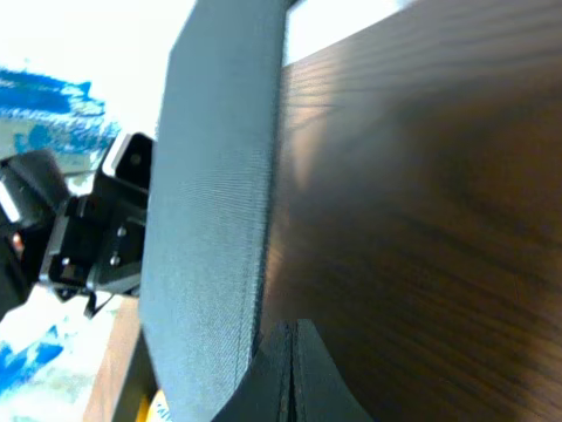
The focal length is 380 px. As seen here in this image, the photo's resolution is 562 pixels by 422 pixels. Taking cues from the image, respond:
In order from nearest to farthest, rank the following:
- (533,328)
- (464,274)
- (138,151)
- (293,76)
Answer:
(533,328), (464,274), (138,151), (293,76)

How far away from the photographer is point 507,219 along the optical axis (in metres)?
0.141

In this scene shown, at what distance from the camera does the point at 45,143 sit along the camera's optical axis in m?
0.822

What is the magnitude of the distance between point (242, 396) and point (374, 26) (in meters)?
0.271

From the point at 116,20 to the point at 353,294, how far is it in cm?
85.0

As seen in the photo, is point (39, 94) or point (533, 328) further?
point (39, 94)

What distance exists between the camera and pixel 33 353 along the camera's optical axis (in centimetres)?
86.6

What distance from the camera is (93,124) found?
856 mm

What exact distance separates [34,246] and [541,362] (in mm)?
364

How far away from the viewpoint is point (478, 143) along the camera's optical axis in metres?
0.162

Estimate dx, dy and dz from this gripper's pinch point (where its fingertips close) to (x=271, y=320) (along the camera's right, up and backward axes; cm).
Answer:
(-0.8, -4.3, -17.5)

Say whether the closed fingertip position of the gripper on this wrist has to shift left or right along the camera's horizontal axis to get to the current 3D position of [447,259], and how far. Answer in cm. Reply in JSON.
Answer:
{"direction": "right", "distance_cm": 6.9}

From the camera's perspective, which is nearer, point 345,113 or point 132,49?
point 345,113

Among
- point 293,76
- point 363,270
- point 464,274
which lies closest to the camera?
point 464,274

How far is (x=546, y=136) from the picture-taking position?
5.40 inches

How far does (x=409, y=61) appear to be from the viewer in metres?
0.220

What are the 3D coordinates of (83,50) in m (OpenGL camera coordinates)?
(-0.423, 0.343, -0.813)

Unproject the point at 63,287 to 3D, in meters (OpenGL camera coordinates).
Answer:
(-0.161, -0.057, -0.283)

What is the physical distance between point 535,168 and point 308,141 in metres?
0.185

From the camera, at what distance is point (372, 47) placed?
0.260m

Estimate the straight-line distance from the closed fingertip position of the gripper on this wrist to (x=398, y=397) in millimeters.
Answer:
92

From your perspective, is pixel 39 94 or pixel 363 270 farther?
pixel 39 94

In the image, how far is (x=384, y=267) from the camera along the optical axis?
0.621 feet

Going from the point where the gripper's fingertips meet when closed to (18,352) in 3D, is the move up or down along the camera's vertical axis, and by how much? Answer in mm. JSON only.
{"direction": "down", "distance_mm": 282}

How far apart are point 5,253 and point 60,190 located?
0.219ft

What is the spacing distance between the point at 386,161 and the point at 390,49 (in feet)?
0.267

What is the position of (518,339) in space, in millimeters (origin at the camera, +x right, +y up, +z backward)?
(80, -43, -125)
